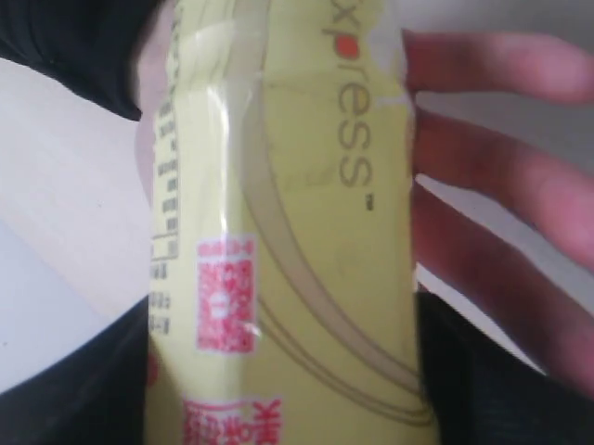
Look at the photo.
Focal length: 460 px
1. what depth is the point at (x=187, y=400) at
[cm] Answer in a sentence.
The estimated depth of the point at (x=187, y=400) from the camera is 7.5 cm.
2. What distance separates the point at (x=427, y=106) from the camera (cm)? Answer in a sentence.
In camera coordinates, the point at (x=427, y=106) has a depth of 18.7 cm.
3. Tell me the distance between the point at (x=273, y=383) and the point at (x=427, y=106). [cm] Answer in a sentence.
The direct distance between the point at (x=273, y=383) and the point at (x=427, y=106) works out to 14.5 cm.
4. Camera distance of the point at (x=316, y=121) (cm)? Answer in a sentence.
Judging by eye, the point at (x=316, y=121) is 7.9 cm from the camera.
5. For this image, is the point at (x=238, y=393) less than 4 cm away from the camera?
Nope
6. How far is the point at (x=273, y=383) from where the picture was taken (cm)? Answer in a sentence.
The depth of the point at (x=273, y=383) is 7.4 cm.
7. How far is the point at (x=214, y=311) from me, looking through this camera (cm)? Answer in a sentence.
From where the picture was taken, the point at (x=214, y=311) is about 7.4 cm away.
